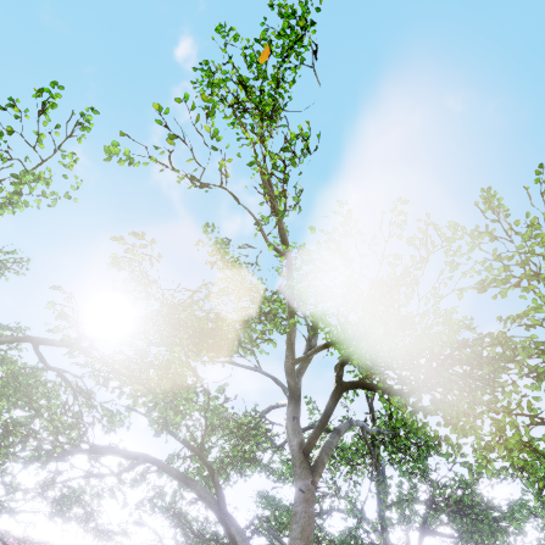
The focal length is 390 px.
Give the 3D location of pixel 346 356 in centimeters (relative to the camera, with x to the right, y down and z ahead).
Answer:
(144, 166, 754)

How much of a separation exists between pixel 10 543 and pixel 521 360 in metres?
38.2

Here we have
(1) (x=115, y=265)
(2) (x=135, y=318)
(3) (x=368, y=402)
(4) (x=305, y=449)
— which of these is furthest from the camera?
(3) (x=368, y=402)

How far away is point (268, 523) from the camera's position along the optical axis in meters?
17.4

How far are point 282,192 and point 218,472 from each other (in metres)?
6.81

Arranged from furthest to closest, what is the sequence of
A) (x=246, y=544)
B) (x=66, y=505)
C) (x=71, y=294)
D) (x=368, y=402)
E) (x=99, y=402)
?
(x=368, y=402) > (x=66, y=505) > (x=99, y=402) > (x=246, y=544) > (x=71, y=294)

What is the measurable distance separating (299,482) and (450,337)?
3594 millimetres

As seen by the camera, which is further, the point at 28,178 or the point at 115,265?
the point at 28,178

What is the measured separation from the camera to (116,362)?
5.31m

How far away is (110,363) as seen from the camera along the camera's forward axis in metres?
5.50

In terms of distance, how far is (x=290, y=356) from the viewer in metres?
8.92

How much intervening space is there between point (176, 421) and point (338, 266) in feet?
13.1

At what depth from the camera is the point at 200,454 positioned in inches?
282

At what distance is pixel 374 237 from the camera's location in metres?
7.04

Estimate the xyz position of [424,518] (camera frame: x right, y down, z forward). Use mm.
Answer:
(5311, 8641, 13317)

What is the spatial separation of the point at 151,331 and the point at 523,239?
209 inches

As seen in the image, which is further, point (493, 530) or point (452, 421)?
point (493, 530)

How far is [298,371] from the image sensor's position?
909 cm

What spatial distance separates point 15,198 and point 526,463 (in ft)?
38.0

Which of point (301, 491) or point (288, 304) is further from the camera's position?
point (288, 304)

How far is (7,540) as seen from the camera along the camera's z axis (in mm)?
28970

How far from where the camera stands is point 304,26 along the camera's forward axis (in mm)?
8355

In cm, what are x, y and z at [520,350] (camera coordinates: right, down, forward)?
(344, 111, 542)
